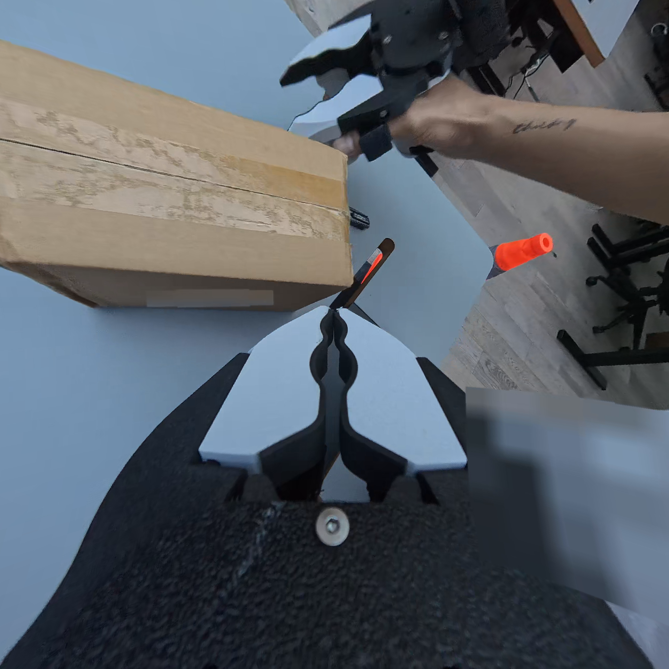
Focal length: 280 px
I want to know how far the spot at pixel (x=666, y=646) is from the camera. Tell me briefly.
The camera is 15.0 cm from the spot at pixel (x=666, y=646).

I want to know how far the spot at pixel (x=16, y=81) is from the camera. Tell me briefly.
The camera is 13.2 cm from the spot at pixel (x=16, y=81).

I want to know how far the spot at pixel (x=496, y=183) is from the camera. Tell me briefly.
The camera is 186.0 cm from the spot at pixel (x=496, y=183).

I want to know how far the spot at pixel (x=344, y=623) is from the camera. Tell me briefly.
The camera is 3.9 cm from the spot at pixel (x=344, y=623).

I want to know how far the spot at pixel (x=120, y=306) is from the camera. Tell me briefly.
The camera is 25.2 cm from the spot at pixel (x=120, y=306).

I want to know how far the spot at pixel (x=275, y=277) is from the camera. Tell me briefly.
The camera is 17.4 cm from the spot at pixel (x=275, y=277).

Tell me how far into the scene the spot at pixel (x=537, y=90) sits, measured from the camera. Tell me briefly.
The spot at pixel (x=537, y=90) sits about 233.1 cm away.

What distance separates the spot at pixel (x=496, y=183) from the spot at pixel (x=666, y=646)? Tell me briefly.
I'd say 225.5 cm.

